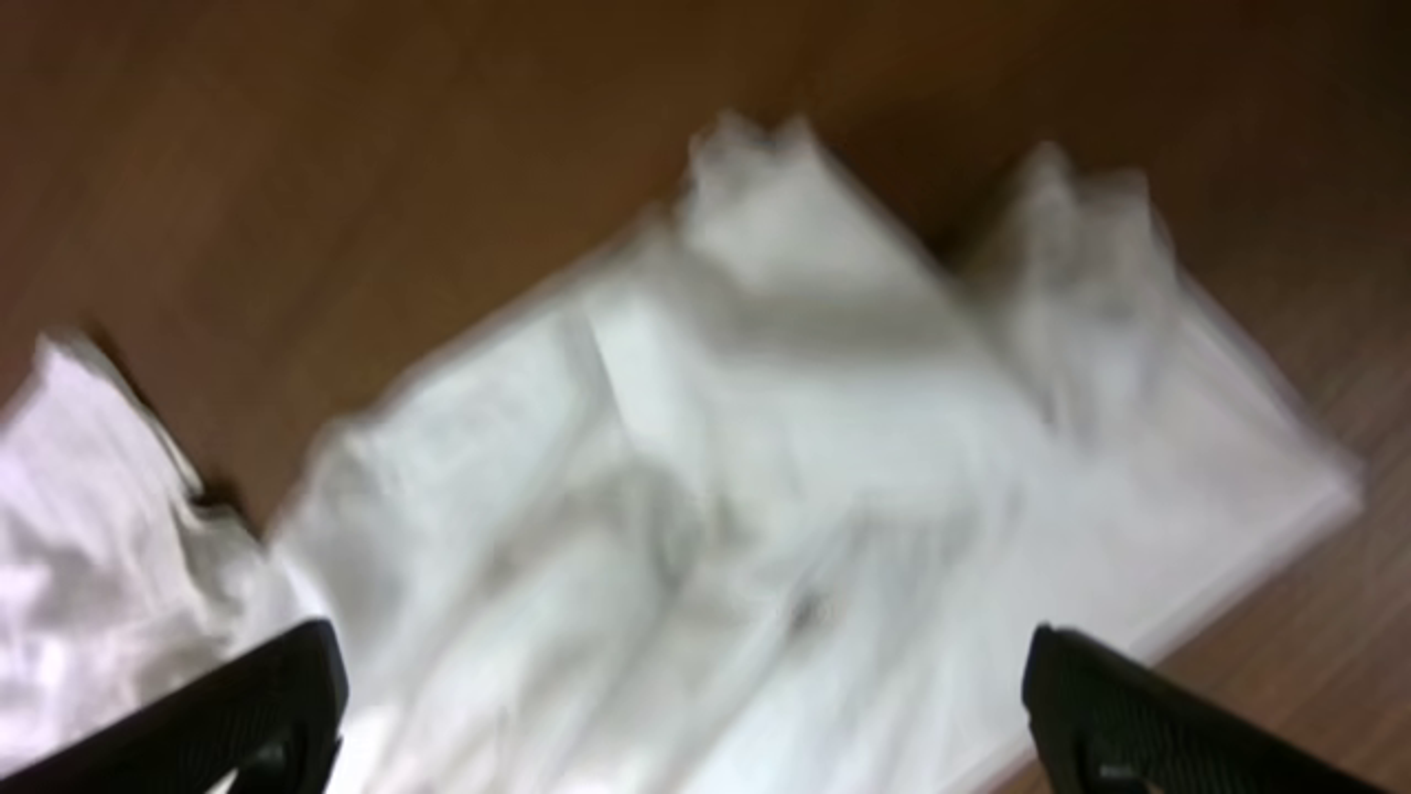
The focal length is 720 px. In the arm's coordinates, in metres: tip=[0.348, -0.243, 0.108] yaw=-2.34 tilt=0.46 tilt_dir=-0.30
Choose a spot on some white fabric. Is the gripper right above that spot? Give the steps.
White fabric: pixel (697, 530)
Spot straight below the gripper: (787, 505)
Gap right in the picture ≈ -0.026 m
Gap up in the picture ≈ -0.009 m
Picture right, in the arm's axes = (cos(yaw), sin(yaw)) = (cos(-2.34), sin(-2.34)) = (-0.696, -0.718)
Picture up, in the arm's axes = (-sin(yaw), cos(yaw)) = (0.718, -0.696)
Move = gap right * picture right + gap up * picture up = -0.026 * (-0.696, -0.718) + (-0.009) * (0.718, -0.696) = (0.012, 0.025) m
Target = tip + move = (0.348, -0.243) + (0.012, 0.025) = (0.360, -0.218) m
Distance to move = sqrt(0.012^2 + 0.025^2) = 0.028 m
Lined up (within 0.02 m)? 0.028 >= 0.02, so no
